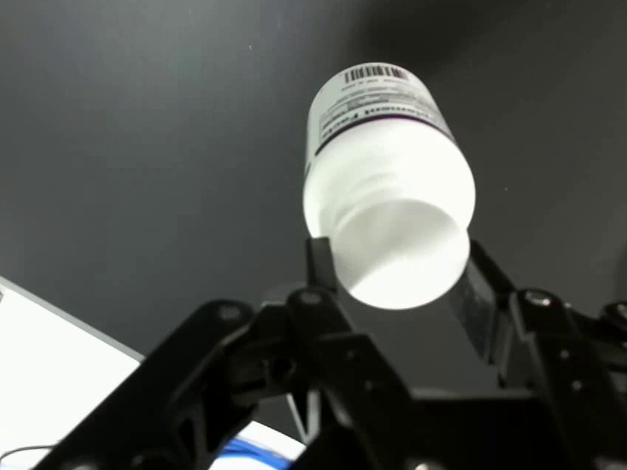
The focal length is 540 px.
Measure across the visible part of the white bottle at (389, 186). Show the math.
Real size: about 5.4 cm
Endpoints: (305, 181), (474, 191)
Apparent size = sqrt((474 - 305)^2 + (191 - 181)^2) = 169 px
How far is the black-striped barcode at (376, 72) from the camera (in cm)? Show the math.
Real size: about 2.6 cm
Endpoints: (344, 74), (404, 71)
Apparent size = sqrt((404 - 344)^2 + (74 - 71)^2) = 60 px
Distance = focal length * real size / apparent size = 540 * 2.6 / 60 = 23.4 cm
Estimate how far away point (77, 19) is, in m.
0.297
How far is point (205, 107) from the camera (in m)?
0.324
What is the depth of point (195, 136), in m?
0.334
